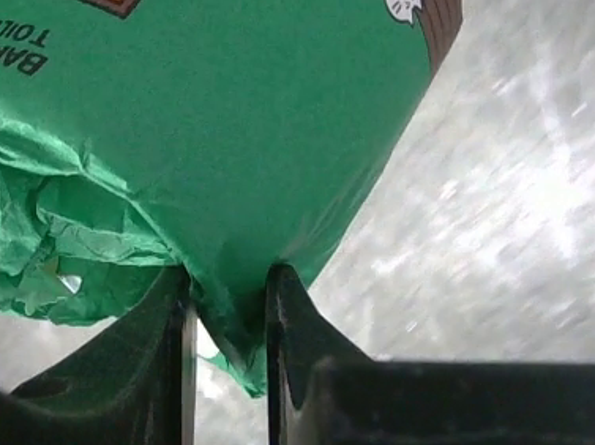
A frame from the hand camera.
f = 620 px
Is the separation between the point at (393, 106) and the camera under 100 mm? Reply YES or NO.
NO.
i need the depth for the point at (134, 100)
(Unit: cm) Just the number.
11.0
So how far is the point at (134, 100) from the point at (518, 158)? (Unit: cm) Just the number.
24.2
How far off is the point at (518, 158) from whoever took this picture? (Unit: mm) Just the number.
308
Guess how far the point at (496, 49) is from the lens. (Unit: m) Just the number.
0.283
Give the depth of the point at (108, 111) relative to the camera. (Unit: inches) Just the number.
4.2
